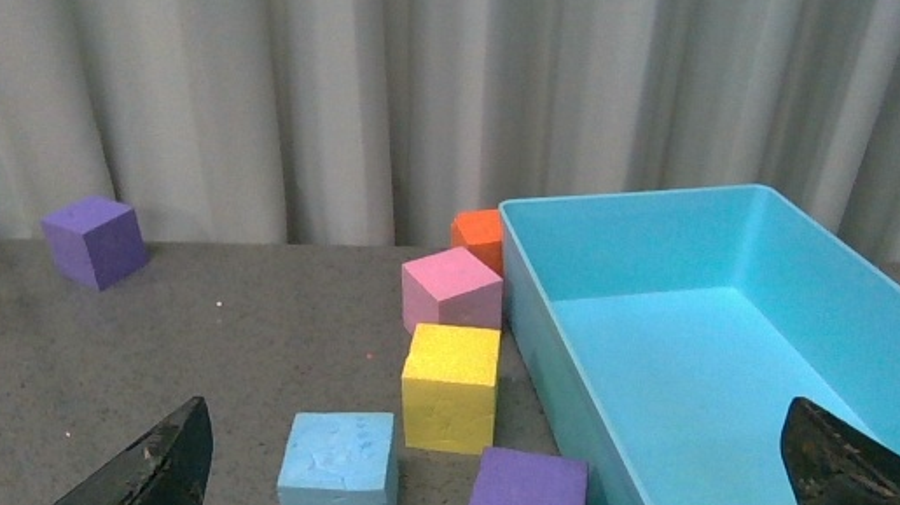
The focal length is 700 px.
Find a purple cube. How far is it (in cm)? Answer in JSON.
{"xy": [93, 235], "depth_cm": 62.4}
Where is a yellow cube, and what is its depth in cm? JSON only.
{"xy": [450, 378], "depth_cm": 43.6}
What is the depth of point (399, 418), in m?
0.498
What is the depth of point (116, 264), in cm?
65.4
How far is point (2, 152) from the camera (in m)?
0.665
